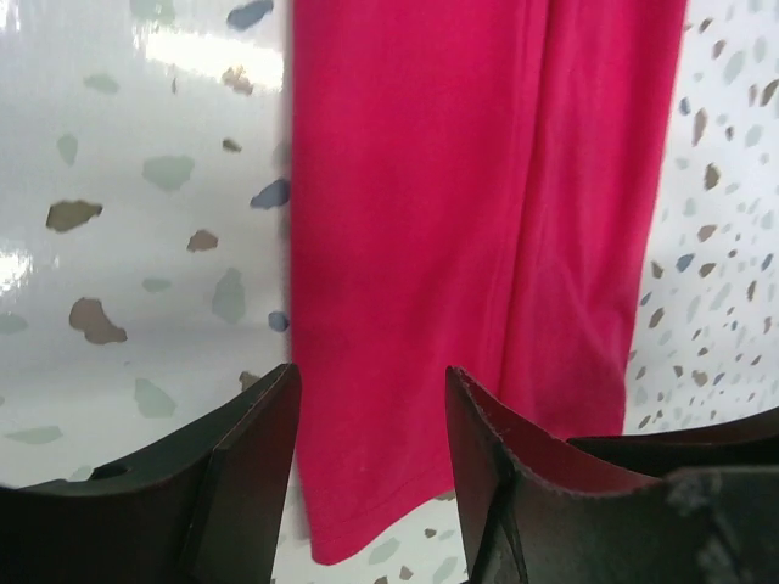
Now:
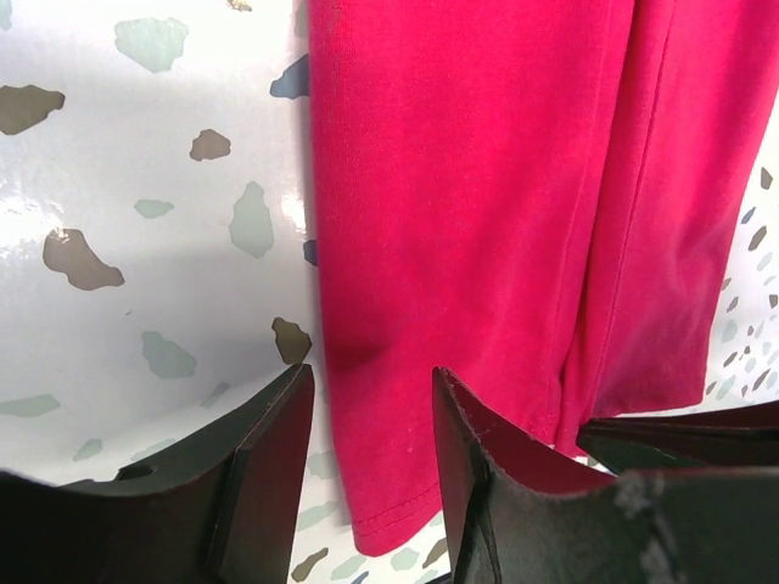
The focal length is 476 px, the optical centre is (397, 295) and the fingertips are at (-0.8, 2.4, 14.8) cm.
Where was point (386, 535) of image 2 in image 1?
[339, 545]
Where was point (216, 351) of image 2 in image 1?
[192, 396]
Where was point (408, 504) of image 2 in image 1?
[360, 517]
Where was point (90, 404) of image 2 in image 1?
[87, 435]
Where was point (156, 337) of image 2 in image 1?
[146, 383]
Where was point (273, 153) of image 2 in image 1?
[249, 247]
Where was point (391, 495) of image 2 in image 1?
[345, 509]
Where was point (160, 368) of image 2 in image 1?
[146, 408]
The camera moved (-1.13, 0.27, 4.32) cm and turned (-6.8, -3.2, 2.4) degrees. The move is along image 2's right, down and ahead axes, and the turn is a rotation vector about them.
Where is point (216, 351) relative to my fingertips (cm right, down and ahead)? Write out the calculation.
In image 1: (192, 396)
Lens distortion: small
With the camera's turn undone = (192, 396) rotated by (6.8, 3.2, -2.4) degrees = (229, 344)
Disparity in x = 229 - 216 = 13 px
Pixels from centre = 229 - 397 = -168 px
Depth = (focal length · move right - pixels from centre · move ahead) / disparity = (476 · (-1.13) - (-168) · 4.32) / 13 = (-537.88 - (-725.76)) / 13 = 187.88 / 13 = 14.5 cm
Right of the camera = (x - centre x) · depth / focal length = (216 - 397) · 14.5 / 476 = -5.5 cm
Down from the camera = (y - centre y) · depth / focal length = (351 - 295) · 14.5 / 476 = 1.7 cm
From the fingertips = (right, down, depth) - fingertips = (-5.5, 1.7, 14.5) - (-0.8, 2.4, 14.8) = (-4.7, -0.7, -0.3) cm
If I closed now, would that point be between the fingertips? maybe
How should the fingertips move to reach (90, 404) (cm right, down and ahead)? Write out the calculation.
In image 1: (87, 435)
Lens distortion: small
With the camera's turn undone = (87, 435) rotated by (6.8, 3.2, -2.4) degrees = (136, 383)
Disparity in x = 136 - 90 = 46 px
Pixels from centre = 136 - 397 = -261 px
Depth = (focal length · move right - pixels from centre · move ahead) / disparity = (476 · (-1.13) - (-261) · 4.32) / 46 = (-537.88 - (-1127.52)) / 46 = 589.64 / 46 = 12.8 cm
Right of the camera = (x - centre x) · depth / focal length = (90 - 397) · 12.8 / 476 = -8.3 cm
Down from the camera = (y - centre y) · depth / focal length = (404 - 295) · 12.8 / 476 = 2.9 cm
From the fingertips = (right, down, depth) - fingertips = (-8.3, 2.9, 12.8) - (-0.8, 2.4, 14.8) = (-7.5, 0.5, -2.0) cm
If I closed now, would that point be between the fingertips? no
